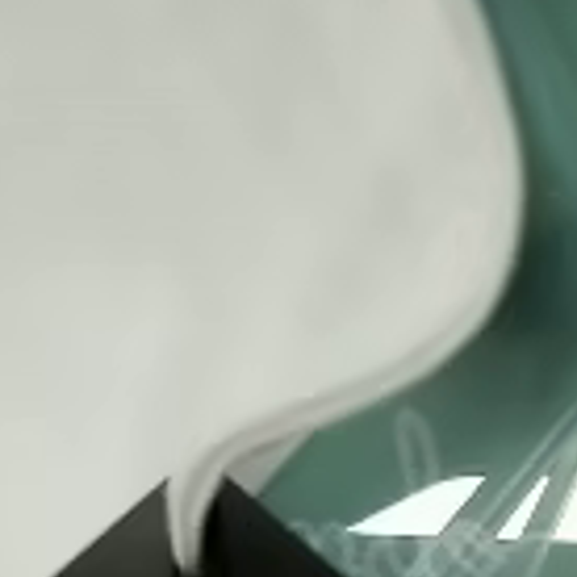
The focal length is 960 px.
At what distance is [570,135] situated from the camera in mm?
147

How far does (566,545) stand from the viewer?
7.33 inches

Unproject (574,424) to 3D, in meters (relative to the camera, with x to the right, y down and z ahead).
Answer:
(0.049, 0.024, 0.172)

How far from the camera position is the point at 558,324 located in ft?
0.54

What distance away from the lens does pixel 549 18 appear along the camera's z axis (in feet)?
0.46

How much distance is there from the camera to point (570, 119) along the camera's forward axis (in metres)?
0.15

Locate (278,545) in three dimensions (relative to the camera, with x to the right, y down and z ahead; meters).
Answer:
(-0.002, 0.042, 0.155)

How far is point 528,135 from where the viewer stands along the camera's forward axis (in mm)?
151

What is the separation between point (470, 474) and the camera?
0.19m

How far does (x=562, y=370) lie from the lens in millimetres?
168

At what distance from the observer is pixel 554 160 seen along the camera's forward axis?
0.493 feet

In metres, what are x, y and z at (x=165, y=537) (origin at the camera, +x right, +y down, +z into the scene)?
(-0.020, 0.041, 0.157)
